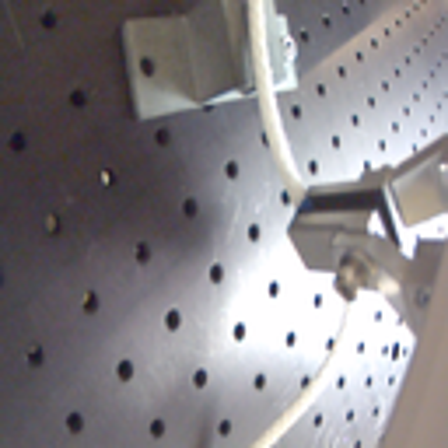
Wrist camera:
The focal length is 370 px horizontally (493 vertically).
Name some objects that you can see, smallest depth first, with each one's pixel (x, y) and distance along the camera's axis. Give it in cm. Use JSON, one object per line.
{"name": "white cable", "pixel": [288, 173], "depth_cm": 13.1}
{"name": "metal bracket", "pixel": [197, 57], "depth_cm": 13.8}

